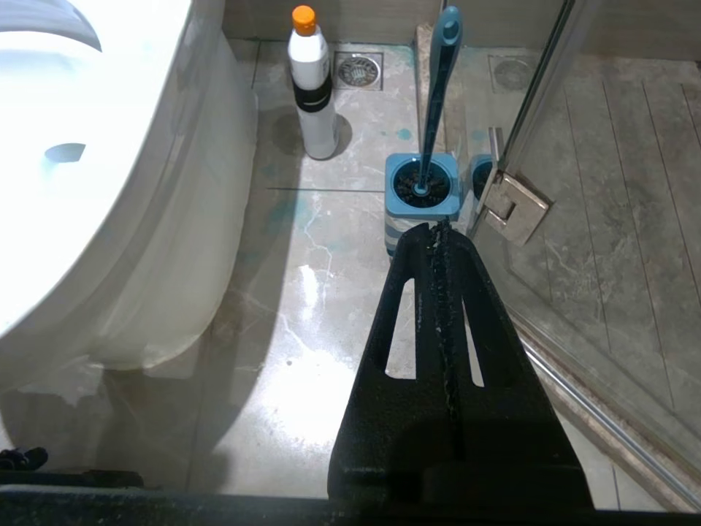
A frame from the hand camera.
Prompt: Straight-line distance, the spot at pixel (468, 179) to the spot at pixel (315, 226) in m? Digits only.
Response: 0.299

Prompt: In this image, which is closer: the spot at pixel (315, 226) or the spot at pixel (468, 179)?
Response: spot at pixel (468, 179)

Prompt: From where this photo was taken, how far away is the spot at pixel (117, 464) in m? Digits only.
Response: 0.662

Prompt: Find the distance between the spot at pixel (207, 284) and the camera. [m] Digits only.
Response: 0.689

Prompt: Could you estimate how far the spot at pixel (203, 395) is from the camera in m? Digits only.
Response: 0.689

